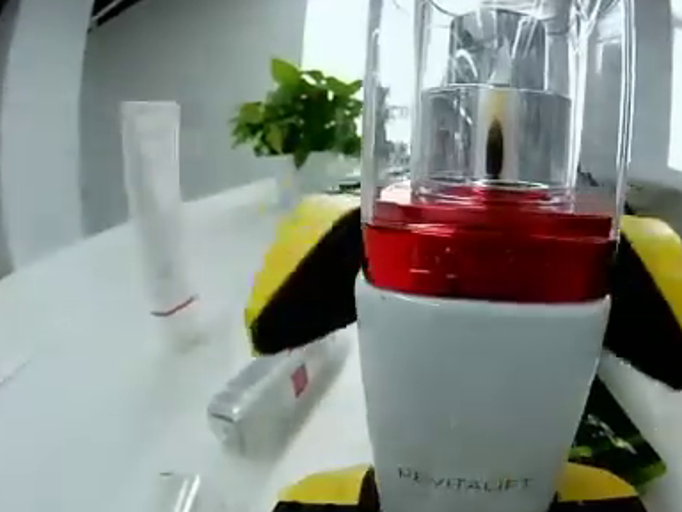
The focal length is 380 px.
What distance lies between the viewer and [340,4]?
215.4cm

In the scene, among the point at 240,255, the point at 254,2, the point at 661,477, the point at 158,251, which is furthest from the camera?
the point at 254,2

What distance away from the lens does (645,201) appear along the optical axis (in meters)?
1.642

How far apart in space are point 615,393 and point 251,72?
2812 millimetres

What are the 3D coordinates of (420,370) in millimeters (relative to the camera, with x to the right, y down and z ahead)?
(12, 17, 55)

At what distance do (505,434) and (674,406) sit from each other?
0.198 m

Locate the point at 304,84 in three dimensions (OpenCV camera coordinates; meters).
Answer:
(-0.112, -0.420, 0.869)

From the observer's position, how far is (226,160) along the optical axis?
268.9 centimetres

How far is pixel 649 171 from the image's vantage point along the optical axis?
170.0cm

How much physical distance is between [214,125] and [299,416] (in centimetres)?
285.0

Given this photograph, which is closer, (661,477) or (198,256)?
(661,477)

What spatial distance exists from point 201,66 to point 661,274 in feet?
10.361

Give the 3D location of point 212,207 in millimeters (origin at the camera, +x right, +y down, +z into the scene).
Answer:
(-387, -146, 1068)

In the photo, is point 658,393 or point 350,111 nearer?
point 658,393

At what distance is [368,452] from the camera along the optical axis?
0.165 meters

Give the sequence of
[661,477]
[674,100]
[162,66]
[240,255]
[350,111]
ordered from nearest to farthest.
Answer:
[661,477], [240,255], [350,111], [674,100], [162,66]

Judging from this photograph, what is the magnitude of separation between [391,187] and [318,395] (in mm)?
183

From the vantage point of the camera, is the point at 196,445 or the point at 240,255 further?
the point at 240,255

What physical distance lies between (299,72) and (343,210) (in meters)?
0.954

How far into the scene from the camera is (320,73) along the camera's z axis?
36.40 inches

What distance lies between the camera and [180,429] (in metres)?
0.191

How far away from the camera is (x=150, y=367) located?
0.848 ft

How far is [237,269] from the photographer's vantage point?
0.464 meters
